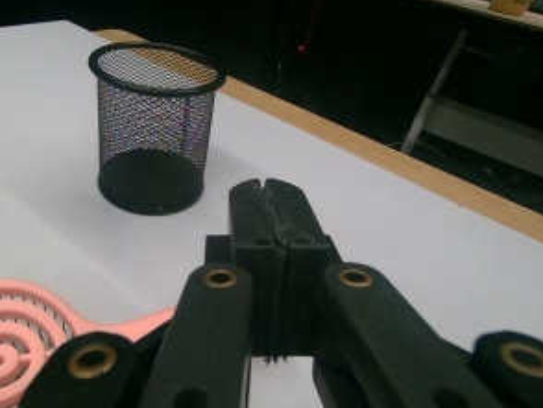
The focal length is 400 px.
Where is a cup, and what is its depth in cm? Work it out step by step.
Pixel: (154, 170)
Endpoints: (156, 43), (156, 215)
Size in the image = 215 - 43 = 172 px
Real size ≈ 12.6 cm
Distance from the camera = focal length × real size / size in the image = 400 × 12.6 / 172 = 29.3 cm
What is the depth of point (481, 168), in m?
1.859
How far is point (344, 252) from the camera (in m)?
0.295
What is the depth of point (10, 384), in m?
0.151
